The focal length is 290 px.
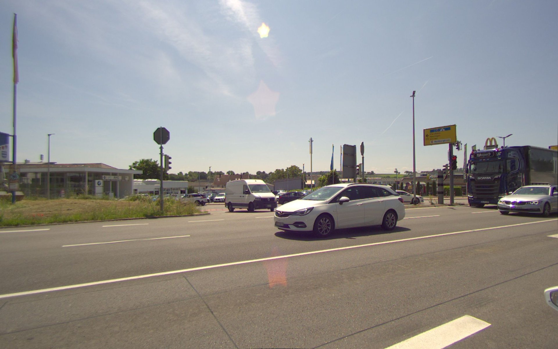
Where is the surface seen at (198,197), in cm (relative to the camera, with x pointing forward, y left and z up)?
(4005, 1152, -283)

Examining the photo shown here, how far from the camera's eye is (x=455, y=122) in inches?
904

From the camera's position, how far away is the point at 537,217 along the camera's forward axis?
12.0m

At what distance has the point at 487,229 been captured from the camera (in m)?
8.51

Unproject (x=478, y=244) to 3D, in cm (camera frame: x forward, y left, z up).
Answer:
(649, -447, -147)

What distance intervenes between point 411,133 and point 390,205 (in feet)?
53.2

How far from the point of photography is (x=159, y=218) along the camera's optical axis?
40.3ft

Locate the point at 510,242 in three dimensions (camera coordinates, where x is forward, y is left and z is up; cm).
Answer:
(676, -542, -151)

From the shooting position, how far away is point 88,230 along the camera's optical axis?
350 inches

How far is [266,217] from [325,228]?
4284mm

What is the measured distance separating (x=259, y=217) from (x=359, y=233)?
219 inches

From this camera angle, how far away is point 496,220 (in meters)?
11.0

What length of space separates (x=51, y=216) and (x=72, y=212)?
0.80 metres

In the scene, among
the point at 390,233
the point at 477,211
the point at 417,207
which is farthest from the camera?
the point at 417,207

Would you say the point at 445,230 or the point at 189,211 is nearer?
the point at 445,230

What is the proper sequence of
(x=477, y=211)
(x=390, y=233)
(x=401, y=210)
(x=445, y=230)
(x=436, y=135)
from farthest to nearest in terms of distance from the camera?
(x=436, y=135) > (x=477, y=211) > (x=401, y=210) > (x=445, y=230) > (x=390, y=233)

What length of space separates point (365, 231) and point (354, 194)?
1091 mm

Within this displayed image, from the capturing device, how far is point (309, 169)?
194ft

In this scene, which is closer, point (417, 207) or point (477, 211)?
point (477, 211)

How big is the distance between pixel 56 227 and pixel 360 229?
1006cm

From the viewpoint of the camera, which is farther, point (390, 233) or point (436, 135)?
point (436, 135)

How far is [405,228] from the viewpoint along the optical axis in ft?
29.5

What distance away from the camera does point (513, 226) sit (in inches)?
373
